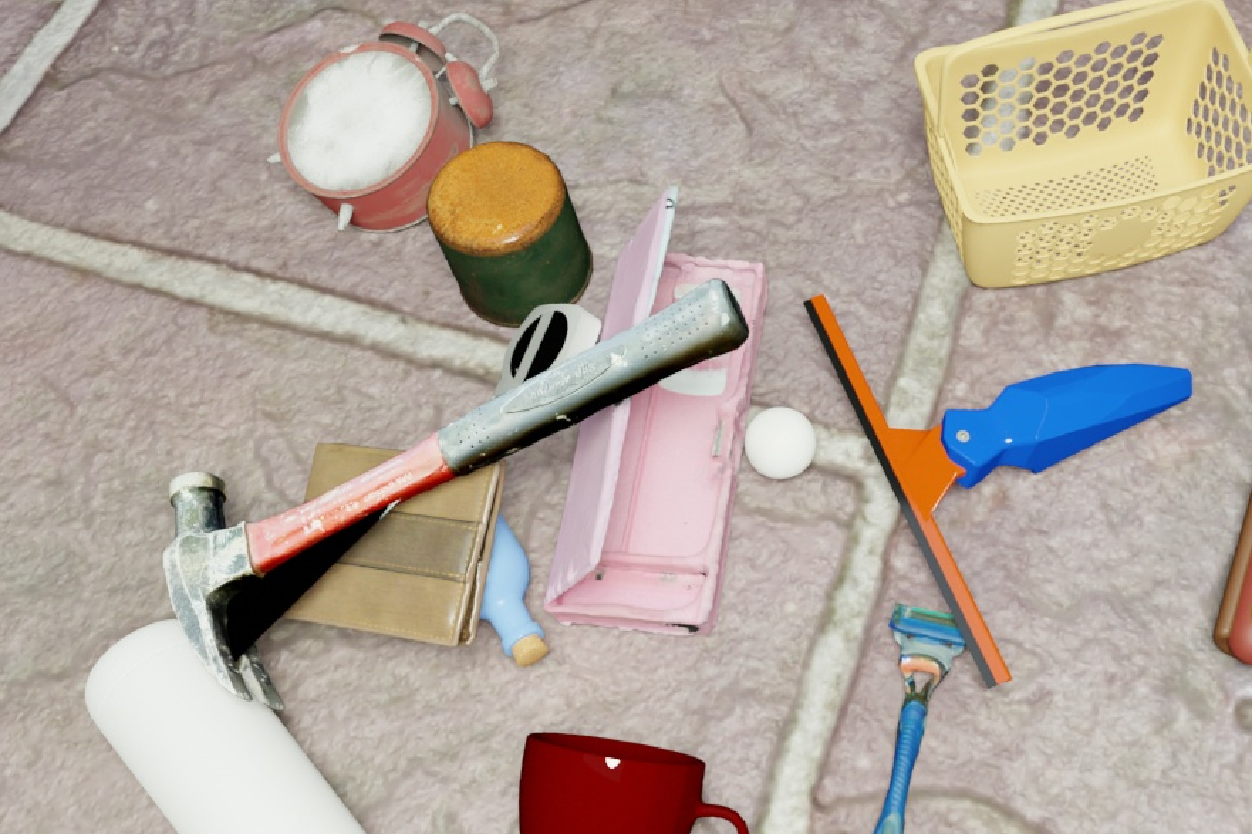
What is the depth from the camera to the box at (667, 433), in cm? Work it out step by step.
Edges: (676, 189), (588, 625)
Actual span across the view: about 24.2 cm
Span in the image = sqrt((676 - 588)^2 + (625 - 189)^2) = 445 px
Focal length: about 1300 px
Distance = focal length * actual span / span in the image = 1300 * 24.2 / 445 = 70.7 cm
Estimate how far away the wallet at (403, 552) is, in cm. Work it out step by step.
Edges: (305, 491), (497, 520)
Actual span across the view: about 10.1 cm
Span in the image = sqrt((497 - 305)^2 + (520 - 491)^2) = 194 px
Distance = focal length * actual span / span in the image = 1300 * 10.1 / 194 = 67.7 cm
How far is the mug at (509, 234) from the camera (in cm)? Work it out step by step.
Edges: (474, 147), (540, 306)
Actual span across the view: about 10.4 cm
Span in the image = sqrt((540 - 474)^2 + (306 - 147)^2) = 172 px
Distance = focal length * actual span / span in the image = 1300 * 10.4 / 172 = 78.6 cm
